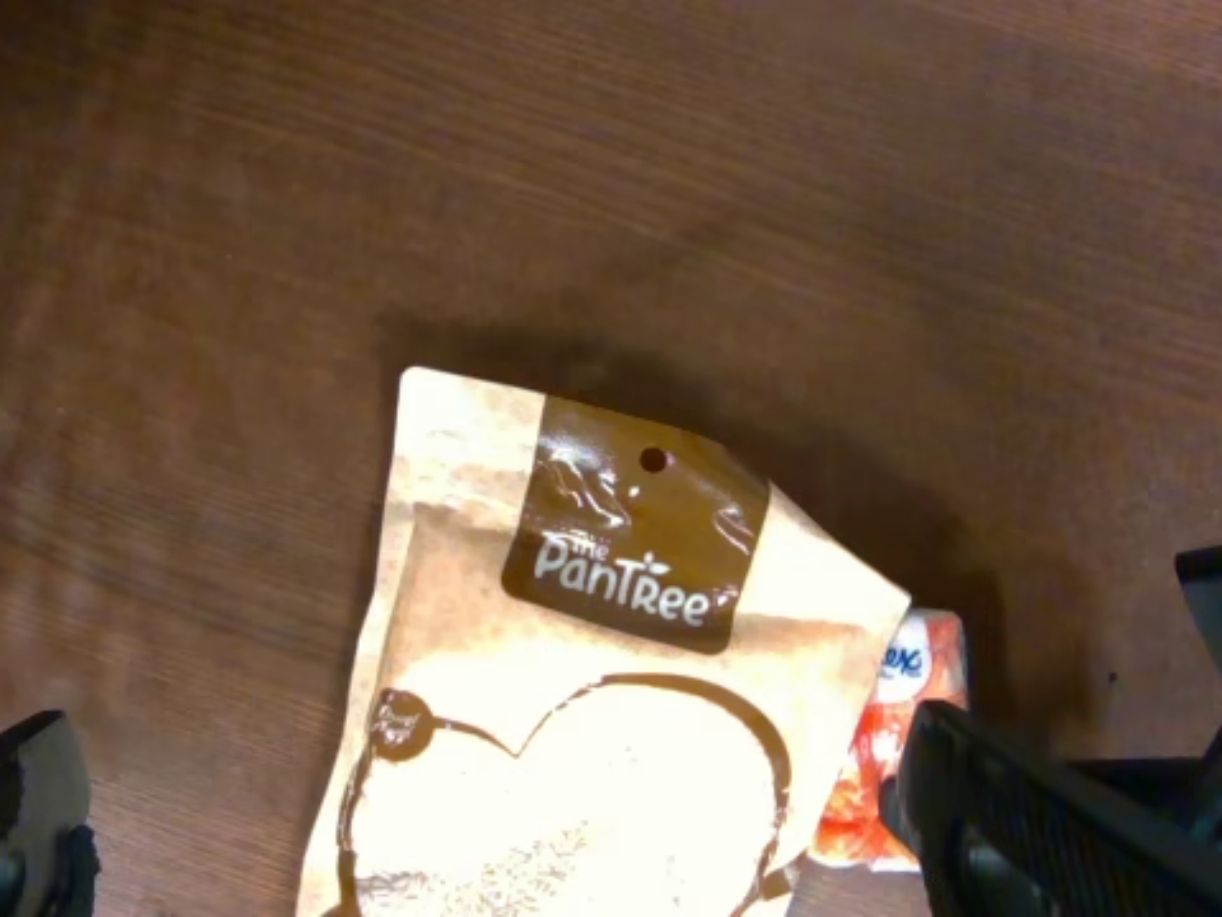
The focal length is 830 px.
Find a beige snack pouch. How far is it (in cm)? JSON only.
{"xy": [630, 627], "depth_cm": 24.6}
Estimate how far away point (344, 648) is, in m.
0.272
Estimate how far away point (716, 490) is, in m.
0.237
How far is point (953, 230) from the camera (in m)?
0.271
